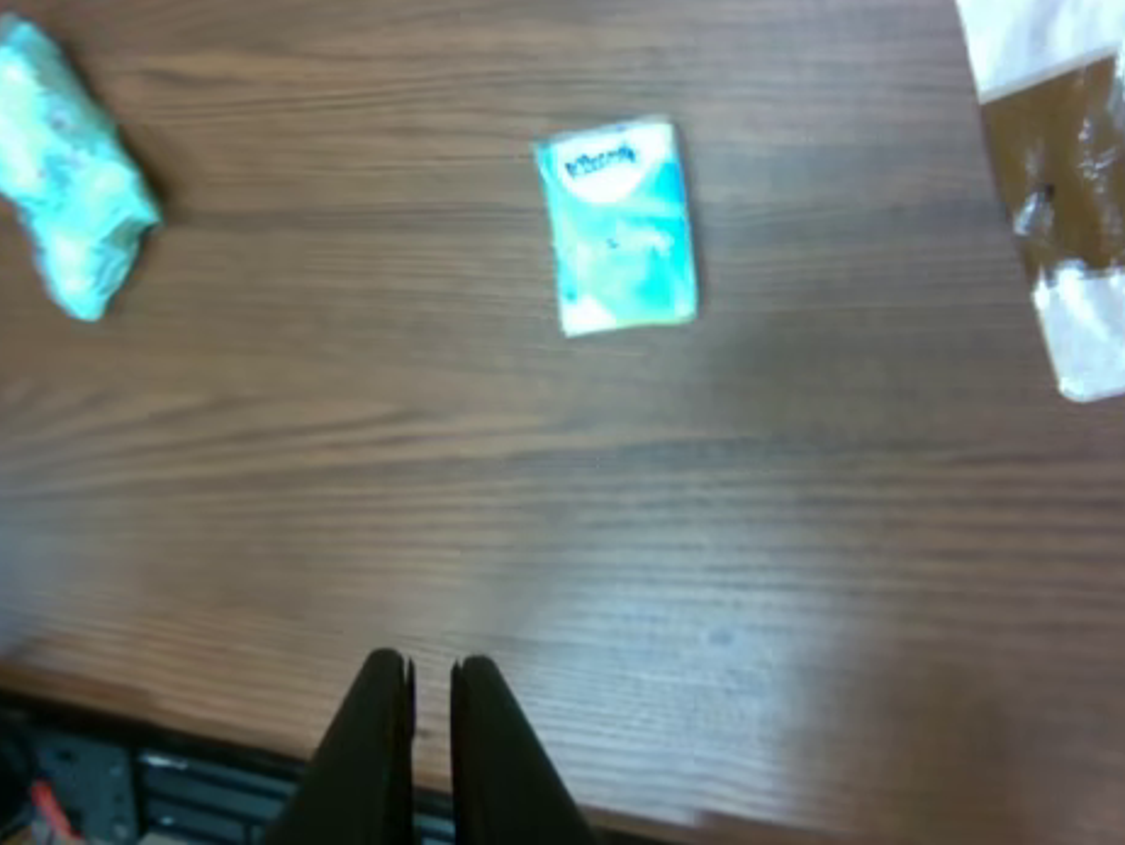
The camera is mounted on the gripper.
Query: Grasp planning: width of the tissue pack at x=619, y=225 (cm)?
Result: The tissue pack at x=619, y=225 measures 5.1 cm across.
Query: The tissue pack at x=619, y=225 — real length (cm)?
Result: The overall length of the tissue pack at x=619, y=225 works out to 7.4 cm.
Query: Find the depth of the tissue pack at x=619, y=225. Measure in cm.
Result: The camera's distance to the tissue pack at x=619, y=225 comes out to 29.0 cm.
